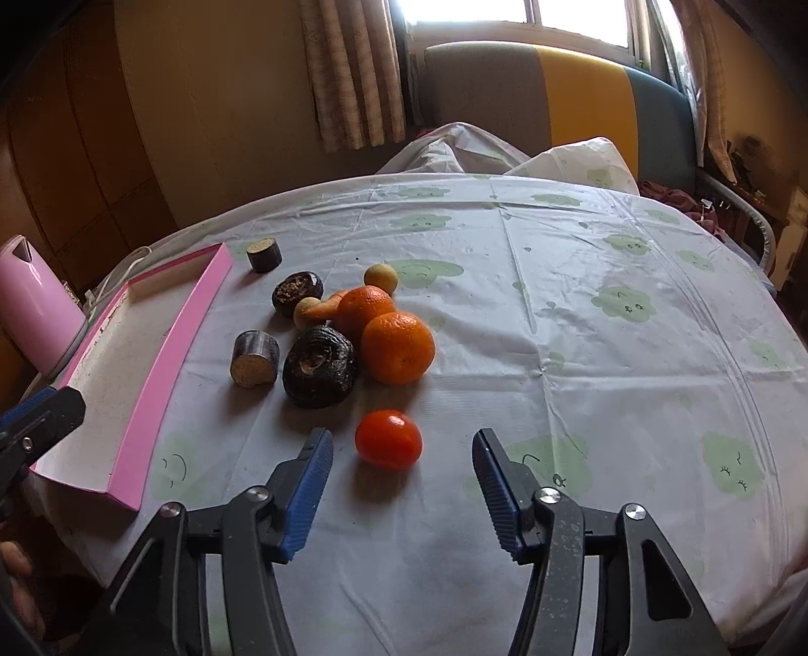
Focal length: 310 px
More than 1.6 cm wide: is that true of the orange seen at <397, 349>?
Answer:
Yes
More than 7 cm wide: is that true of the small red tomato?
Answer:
No
